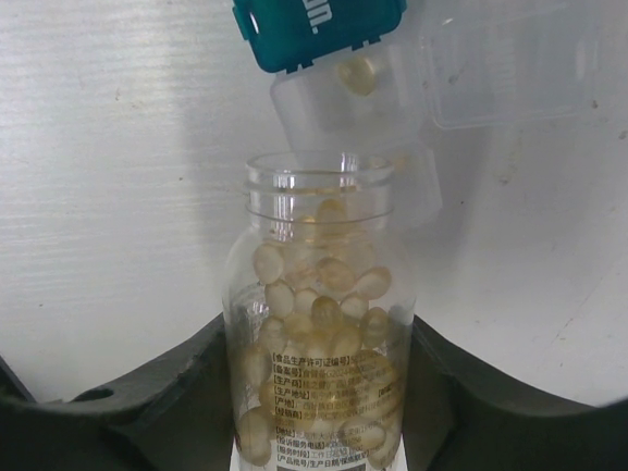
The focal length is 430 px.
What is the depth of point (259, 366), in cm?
10.5
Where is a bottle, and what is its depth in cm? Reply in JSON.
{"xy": [318, 293], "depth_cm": 9.9}
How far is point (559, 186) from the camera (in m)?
0.15
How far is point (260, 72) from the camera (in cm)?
13.1
